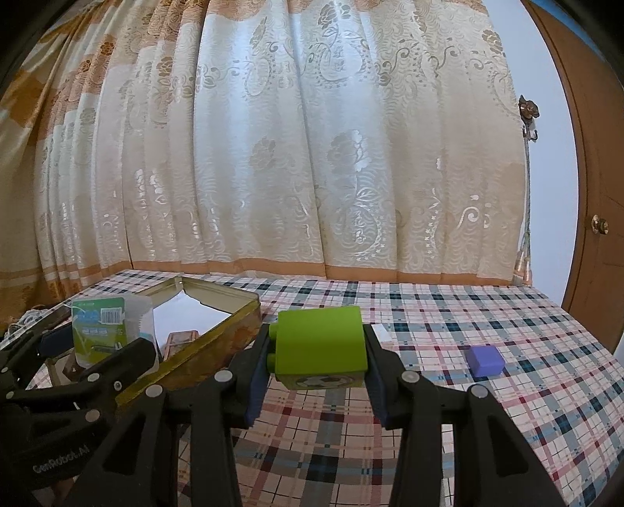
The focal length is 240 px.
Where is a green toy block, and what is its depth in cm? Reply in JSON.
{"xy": [320, 339], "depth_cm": 9.8}
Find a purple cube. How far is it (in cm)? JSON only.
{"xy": [486, 361], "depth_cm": 20.4}
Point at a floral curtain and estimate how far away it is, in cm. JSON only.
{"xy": [293, 156], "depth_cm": 41.8}
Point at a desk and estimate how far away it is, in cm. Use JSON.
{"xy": [449, 312], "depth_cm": 35.3}
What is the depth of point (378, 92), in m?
0.352
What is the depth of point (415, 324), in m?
0.329
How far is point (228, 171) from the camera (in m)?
0.475
